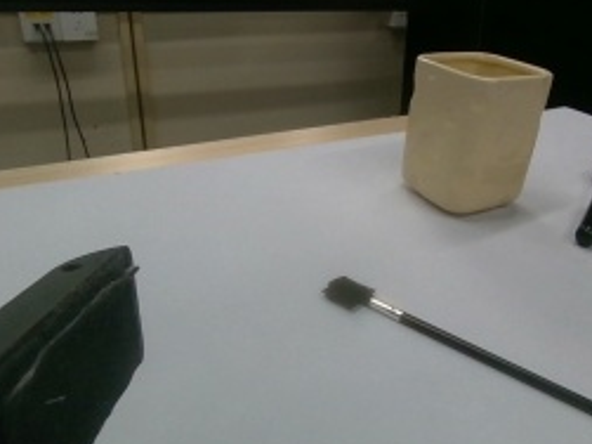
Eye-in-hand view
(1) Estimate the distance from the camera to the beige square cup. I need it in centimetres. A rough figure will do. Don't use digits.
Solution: thirty-five centimetres
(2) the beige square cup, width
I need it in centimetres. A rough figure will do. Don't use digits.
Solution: nine centimetres
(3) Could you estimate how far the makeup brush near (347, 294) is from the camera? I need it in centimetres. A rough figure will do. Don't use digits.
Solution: thirty centimetres
